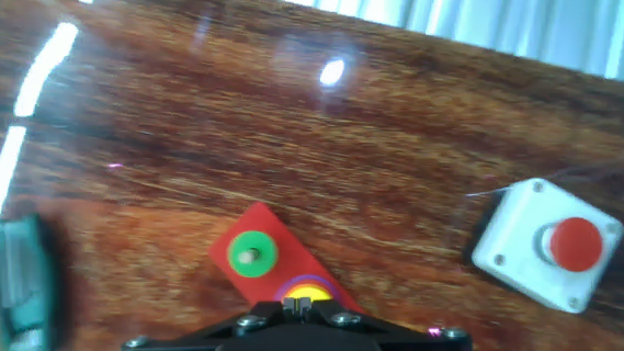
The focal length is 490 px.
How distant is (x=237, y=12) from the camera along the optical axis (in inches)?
16.35

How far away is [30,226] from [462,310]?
340 millimetres

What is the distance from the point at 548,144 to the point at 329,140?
7.55 inches

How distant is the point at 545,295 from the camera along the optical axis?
355 mm

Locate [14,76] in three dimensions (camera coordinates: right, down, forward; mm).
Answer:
(-233, -78, 386)

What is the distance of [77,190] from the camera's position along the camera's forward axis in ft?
1.25

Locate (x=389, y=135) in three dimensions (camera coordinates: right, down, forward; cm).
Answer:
(6.5, -3.4, 41.7)

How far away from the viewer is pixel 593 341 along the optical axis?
418mm

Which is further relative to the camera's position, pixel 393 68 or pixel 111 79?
pixel 393 68

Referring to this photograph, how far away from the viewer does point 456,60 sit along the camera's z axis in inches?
17.03

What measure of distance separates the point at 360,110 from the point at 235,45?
0.385 ft

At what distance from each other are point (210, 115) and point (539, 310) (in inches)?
12.36

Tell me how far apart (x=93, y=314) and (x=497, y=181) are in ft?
1.11

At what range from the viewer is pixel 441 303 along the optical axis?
40.4cm

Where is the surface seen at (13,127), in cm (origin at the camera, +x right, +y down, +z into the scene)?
(-23.0, -3.7, 38.1)

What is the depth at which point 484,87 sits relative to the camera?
1.418 feet

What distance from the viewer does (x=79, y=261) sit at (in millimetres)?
373

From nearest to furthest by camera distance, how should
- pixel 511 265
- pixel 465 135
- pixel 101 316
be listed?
pixel 511 265
pixel 101 316
pixel 465 135

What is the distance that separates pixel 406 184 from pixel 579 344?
19.5cm

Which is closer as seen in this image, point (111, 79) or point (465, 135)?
point (111, 79)

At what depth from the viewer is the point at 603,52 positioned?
1.484ft

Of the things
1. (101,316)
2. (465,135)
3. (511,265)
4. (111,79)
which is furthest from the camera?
(465,135)
